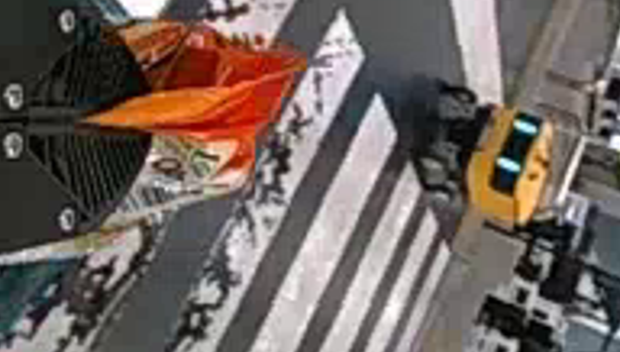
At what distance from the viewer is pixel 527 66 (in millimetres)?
6632

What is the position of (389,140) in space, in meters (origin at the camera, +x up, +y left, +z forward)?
(0.200, -0.441, 3.822)

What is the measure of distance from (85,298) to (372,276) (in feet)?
8.554

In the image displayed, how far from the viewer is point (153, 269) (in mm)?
2273

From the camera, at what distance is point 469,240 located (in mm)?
6506

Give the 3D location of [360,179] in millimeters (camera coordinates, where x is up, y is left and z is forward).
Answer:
(-11, -266, 3624)

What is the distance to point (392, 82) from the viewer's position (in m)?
3.538

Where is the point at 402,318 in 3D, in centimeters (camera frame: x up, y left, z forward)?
(-109.9, -73.0, 552.3)

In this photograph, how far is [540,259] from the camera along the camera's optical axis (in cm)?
893.1

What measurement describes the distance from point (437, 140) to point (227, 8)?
2.748 metres

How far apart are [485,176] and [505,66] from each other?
1952 millimetres

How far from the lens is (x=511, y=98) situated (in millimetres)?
6505

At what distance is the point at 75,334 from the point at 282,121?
3.405 feet

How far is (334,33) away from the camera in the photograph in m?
2.768

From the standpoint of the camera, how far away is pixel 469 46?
14.939ft

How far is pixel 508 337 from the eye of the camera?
348.77 inches
